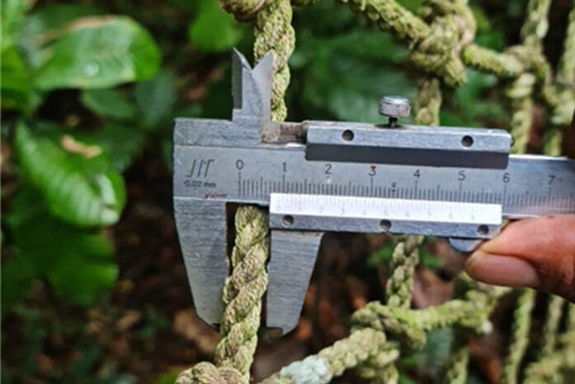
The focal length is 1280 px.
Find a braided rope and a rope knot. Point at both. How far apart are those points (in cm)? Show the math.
Braided rope: pixel (244, 291), depth ≈ 29.3 cm
Rope knot: pixel (447, 39), depth ≈ 35.1 cm
Difference across the image ≈ 8.3 cm
Depth difference = 35.1 - 29.3 = 5.8 cm
Straight-line distance = √(difference across the image² + depth difference²) = √(8.3² + 5.8²) = 10.1 cm
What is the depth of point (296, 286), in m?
0.304
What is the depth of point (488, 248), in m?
0.304
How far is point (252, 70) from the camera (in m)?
0.291
